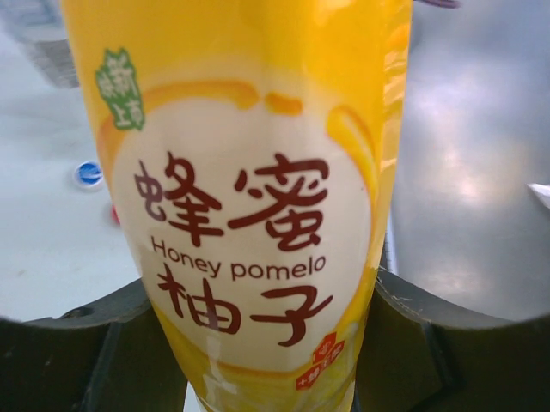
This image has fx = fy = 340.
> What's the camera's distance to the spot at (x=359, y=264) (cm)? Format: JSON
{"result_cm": 7.4}
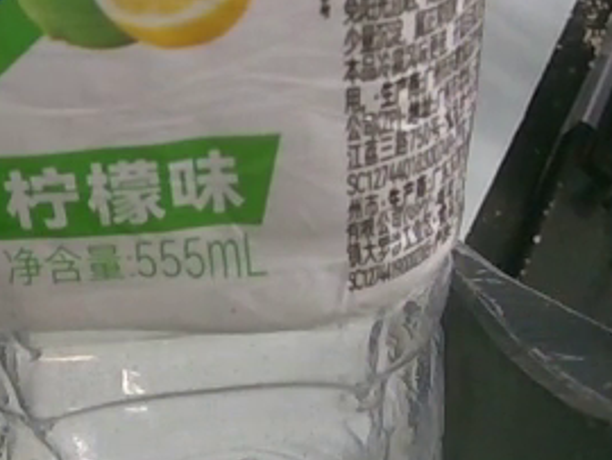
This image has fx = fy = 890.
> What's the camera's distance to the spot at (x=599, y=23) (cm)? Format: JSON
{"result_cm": 63.7}
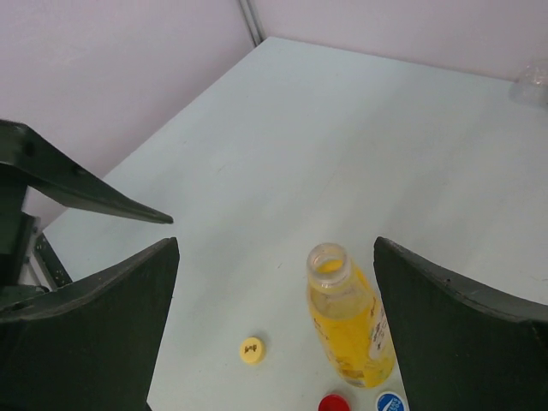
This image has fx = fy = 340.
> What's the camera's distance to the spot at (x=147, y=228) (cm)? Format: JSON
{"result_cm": 58.5}
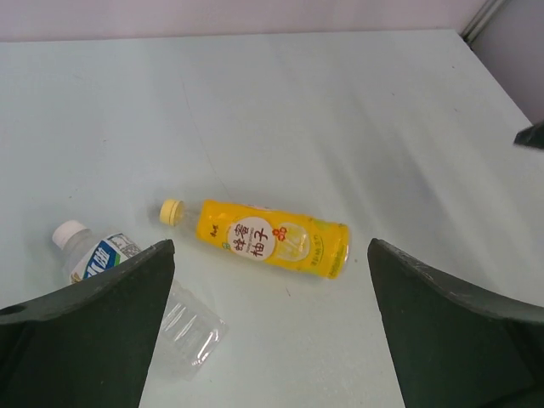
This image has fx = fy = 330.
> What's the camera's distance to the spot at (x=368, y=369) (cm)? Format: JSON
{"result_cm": 38.5}
